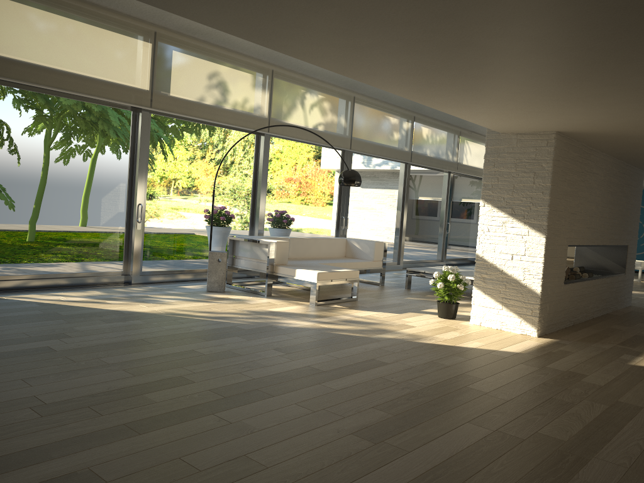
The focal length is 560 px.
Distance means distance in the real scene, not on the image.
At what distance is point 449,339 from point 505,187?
166 centimetres

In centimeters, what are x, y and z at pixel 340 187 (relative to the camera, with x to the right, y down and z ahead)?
(31, -78, 931)

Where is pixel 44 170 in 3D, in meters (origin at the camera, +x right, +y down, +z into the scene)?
(-2.93, -0.68, 5.90)

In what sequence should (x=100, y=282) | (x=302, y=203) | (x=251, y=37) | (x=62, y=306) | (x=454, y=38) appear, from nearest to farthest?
(x=454, y=38), (x=251, y=37), (x=62, y=306), (x=100, y=282), (x=302, y=203)

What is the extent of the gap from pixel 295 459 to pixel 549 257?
12.7 ft

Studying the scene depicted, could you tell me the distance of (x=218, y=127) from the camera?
7.44 meters

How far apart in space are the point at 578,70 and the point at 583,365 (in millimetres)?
2359

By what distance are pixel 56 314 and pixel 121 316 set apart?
53 cm

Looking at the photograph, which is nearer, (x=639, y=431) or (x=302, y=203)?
(x=639, y=431)

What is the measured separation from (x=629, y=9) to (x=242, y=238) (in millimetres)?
5174

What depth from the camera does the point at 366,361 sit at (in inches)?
158

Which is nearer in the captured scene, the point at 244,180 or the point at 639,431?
the point at 639,431

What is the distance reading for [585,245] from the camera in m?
6.24

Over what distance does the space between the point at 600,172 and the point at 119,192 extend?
18.3ft

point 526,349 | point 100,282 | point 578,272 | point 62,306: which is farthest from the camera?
point 578,272

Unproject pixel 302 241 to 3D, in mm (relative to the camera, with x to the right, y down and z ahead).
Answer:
(-272, 103, 7666)

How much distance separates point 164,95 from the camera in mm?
6612

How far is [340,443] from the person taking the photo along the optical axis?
2565 millimetres

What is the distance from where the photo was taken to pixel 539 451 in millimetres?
2639

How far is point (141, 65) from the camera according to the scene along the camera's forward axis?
20.9 feet

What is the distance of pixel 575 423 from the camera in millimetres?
3047

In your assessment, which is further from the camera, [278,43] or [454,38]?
[278,43]

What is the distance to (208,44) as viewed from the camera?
699cm
